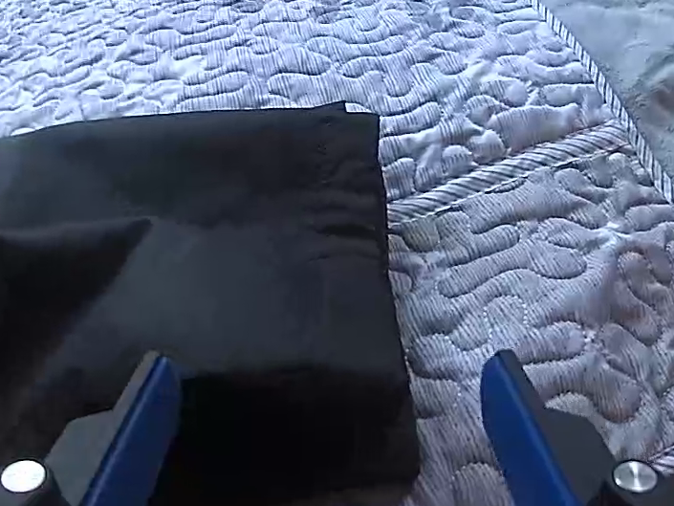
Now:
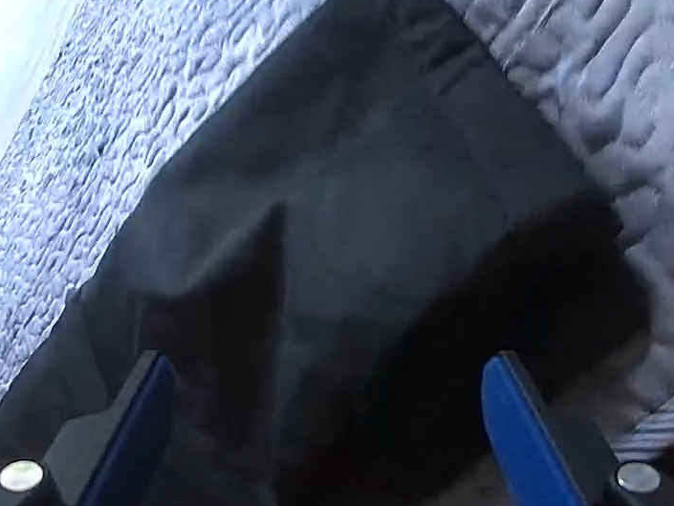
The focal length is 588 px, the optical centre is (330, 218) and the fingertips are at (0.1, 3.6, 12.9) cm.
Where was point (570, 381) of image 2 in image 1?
[321, 493]
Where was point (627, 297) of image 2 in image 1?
[395, 455]
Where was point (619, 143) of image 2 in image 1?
[449, 339]
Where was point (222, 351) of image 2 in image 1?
[14, 306]
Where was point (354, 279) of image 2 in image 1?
[159, 321]
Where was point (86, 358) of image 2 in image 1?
out of view
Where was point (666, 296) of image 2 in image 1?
[434, 468]
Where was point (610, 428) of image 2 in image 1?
out of view
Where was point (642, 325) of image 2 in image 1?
[403, 480]
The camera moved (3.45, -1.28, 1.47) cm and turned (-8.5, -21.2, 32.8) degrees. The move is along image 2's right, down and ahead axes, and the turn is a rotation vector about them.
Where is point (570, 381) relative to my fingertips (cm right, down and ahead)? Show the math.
In image 1: (321, 493)
Lens distortion: too large to triangulate
Depth by eye: about 15.6 cm
Right of the camera: about 7.0 cm
Down from the camera: about 4.7 cm
Offset = (right, down, depth) - fingertips = (7.0, 4.7, 15.6) - (0.1, 3.6, 12.9) = (6.9, 1.1, 2.7) cm
Would closing now pinch that exact spot? no
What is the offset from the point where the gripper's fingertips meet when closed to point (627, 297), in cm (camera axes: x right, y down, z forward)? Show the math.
In image 1: (395, 455)
Lens distortion: too large to triangulate
Depth by eye: about 15.1 cm
Right of the camera: about 8.5 cm
Down from the camera: about 2.2 cm
Offset = (right, down, depth) - fingertips = (8.5, 2.2, 15.1) - (0.1, 3.6, 12.9) = (8.4, -1.4, 2.2) cm
Would closing now pinch that exact spot? no
